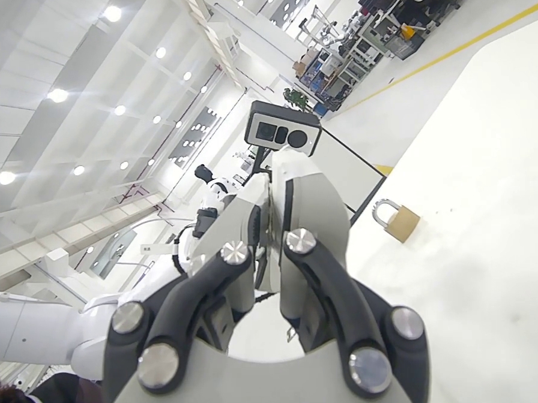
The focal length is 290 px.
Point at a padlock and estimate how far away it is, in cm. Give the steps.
Pixel: (401, 224)
Edges: (384, 230), (402, 206)
Apparent span = √((402 − 384)² + (230 − 206)²) = 30 px
True span ≈ 4.1 cm
Distance from the camera = focal length × true span ÷ apparent span = 290 × 4.1 ÷ 30 = 39.6 cm
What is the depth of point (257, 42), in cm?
511.5
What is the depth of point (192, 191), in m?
6.280
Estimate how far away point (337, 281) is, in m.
0.076
